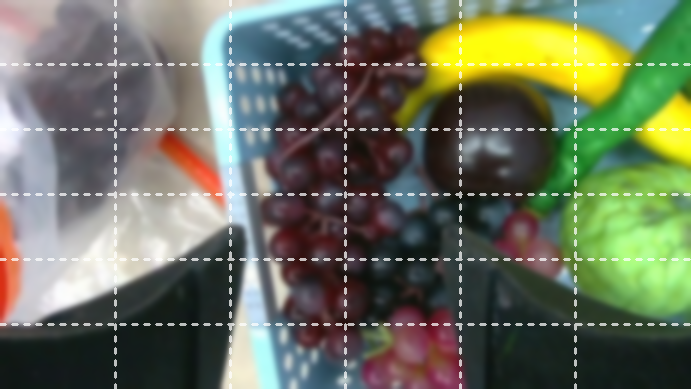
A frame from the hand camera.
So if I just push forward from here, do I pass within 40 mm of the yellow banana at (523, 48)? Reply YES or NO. NO
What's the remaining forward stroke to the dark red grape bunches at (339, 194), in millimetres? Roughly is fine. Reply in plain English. About 51 mm.
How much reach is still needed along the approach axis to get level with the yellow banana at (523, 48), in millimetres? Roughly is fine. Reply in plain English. 101 mm.
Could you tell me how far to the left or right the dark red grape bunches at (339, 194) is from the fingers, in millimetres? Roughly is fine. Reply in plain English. From here, 2 mm left.
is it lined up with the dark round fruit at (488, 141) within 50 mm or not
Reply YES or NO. NO
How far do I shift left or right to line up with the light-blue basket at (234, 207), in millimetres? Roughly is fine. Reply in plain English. Roughly 51 mm left for the light-blue basket at (234, 207).
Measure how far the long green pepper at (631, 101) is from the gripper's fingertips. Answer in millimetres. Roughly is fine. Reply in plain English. The fingertips are 137 mm from the long green pepper at (631, 101).
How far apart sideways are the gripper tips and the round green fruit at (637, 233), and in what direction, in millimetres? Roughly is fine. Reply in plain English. Approximately 122 mm right.
